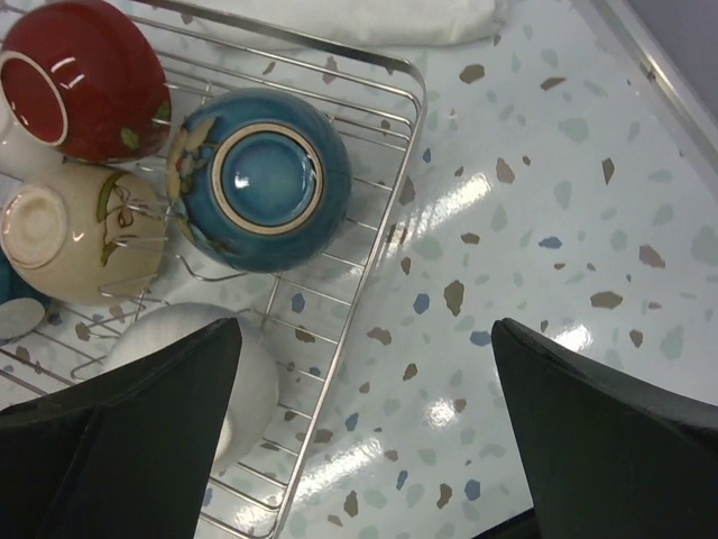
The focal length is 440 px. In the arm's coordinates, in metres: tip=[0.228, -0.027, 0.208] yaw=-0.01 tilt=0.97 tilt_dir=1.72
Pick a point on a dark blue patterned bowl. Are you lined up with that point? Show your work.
Dark blue patterned bowl: at (260, 168)
Going straight down, the gripper lands at: (423, 319)
Error right in the picture ≈ -0.075 m
Error up in the picture ≈ 0.083 m
Picture right, in the arm's axes = (cos(yaw), sin(yaw)) = (cos(-0.01), sin(-0.01)) = (1.000, -0.010)
Picture up, in the arm's axes = (-sin(yaw), cos(yaw)) = (0.010, 1.000)
Move = error right * picture right + error up * picture up = -0.075 * (1.000, -0.010) + 0.083 * (0.010, 1.000) = (-0.074, 0.084) m
Goal = tip + move = (0.228, -0.027) + (-0.074, 0.084) = (0.154, 0.057) m
Length of the move = sqrt((-0.074)^2 + 0.084^2) = 0.112 m
Lined up (within 0.02 m)? 0.112 >= 0.02, so no
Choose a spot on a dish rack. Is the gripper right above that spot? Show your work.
Dish rack: at (370, 94)
Going straight down, the gripper lands at: (423, 319)
Error right in the picture ≈ -0.039 m
Error up in the picture ≈ 0.179 m
Picture right, in the arm's axes = (cos(yaw), sin(yaw)) = (cos(-0.01), sin(-0.01)) = (1.000, -0.010)
Picture up, in the arm's axes = (-sin(yaw), cos(yaw)) = (0.010, 1.000)
Move = error right * picture right + error up * picture up = -0.039 * (1.000, -0.010) + 0.179 * (0.010, 1.000) = (-0.037, 0.179) m
Goal = tip + move = (0.228, -0.027) + (-0.037, 0.179) = (0.191, 0.152) m
Length of the move = sqrt((-0.037)^2 + 0.179^2) = 0.183 m
Lined up (within 0.02 m)? 0.183 >= 0.02, so no
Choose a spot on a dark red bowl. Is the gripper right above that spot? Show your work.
Dark red bowl: at (83, 87)
Going straight down, the gripper lands at: (423, 319)
Error right in the picture ≈ -0.201 m
Error up in the picture ≈ 0.148 m
Picture right, in the arm's axes = (cos(yaw), sin(yaw)) = (cos(-0.01), sin(-0.01)) = (1.000, -0.010)
Picture up, in the arm's axes = (-sin(yaw), cos(yaw)) = (0.010, 1.000)
Move = error right * picture right + error up * picture up = -0.201 * (1.000, -0.010) + 0.148 * (0.010, 1.000) = (-0.200, 0.150) m
Goal = tip + move = (0.228, -0.027) + (-0.200, 0.150) = (0.028, 0.123) m
Length of the move = sqrt((-0.200)^2 + 0.150^2) = 0.250 m
Lined up (within 0.02 m)? 0.250 >= 0.02, so no
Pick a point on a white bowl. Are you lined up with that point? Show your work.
White bowl: at (255, 392)
Going straight down, the gripper lands at: (423, 319)
Error right in the picture ≈ -0.099 m
Error up in the picture ≈ -0.045 m
Picture right, in the arm's axes = (cos(yaw), sin(yaw)) = (cos(-0.01), sin(-0.01)) = (1.000, -0.010)
Picture up, in the arm's axes = (-sin(yaw), cos(yaw)) = (0.010, 1.000)
Move = error right * picture right + error up * picture up = -0.099 * (1.000, -0.010) + (-0.045) * (0.010, 1.000) = (-0.099, -0.044) m
Goal = tip + move = (0.228, -0.027) + (-0.099, -0.044) = (0.129, -0.071) m
Length of the move = sqrt((-0.099)^2 + (-0.044)^2) = 0.108 m
Lined up (within 0.02 m)? 0.108 >= 0.02, so no
